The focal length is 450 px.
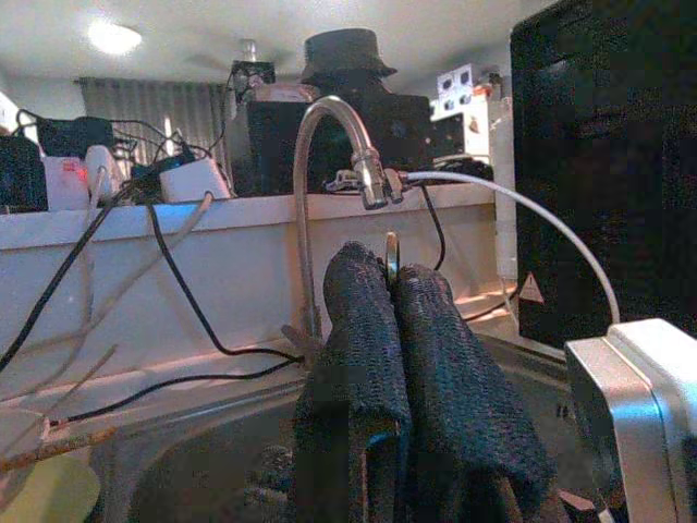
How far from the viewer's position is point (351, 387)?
2.38 inches

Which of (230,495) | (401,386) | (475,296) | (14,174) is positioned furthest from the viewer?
(475,296)

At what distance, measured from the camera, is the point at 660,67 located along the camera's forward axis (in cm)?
43.2

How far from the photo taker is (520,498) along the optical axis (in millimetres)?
56

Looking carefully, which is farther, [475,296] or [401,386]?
[475,296]

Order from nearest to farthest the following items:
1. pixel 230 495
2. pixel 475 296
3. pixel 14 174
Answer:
pixel 230 495 → pixel 14 174 → pixel 475 296

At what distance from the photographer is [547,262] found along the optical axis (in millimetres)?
579

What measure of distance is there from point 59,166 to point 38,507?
34.7 centimetres

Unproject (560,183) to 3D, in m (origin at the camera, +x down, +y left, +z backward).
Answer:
(-0.104, -0.262, -0.547)

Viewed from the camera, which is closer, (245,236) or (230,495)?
(230,495)

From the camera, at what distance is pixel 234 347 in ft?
1.86

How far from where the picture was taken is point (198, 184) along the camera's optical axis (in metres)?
0.49

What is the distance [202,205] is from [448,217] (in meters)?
0.40

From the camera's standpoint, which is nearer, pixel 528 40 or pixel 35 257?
pixel 35 257

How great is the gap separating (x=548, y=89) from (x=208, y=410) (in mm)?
560

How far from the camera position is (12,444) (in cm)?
34.3

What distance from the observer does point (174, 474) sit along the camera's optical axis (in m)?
0.42

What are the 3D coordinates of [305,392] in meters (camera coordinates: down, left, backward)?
(0.019, 0.007, -0.067)

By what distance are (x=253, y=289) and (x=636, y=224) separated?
0.45 m

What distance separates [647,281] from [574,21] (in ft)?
1.02

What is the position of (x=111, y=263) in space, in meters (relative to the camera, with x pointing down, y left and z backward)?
(-0.004, 0.266, -0.482)

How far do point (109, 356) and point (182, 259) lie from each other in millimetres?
136

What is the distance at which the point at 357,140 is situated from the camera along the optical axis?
397 millimetres
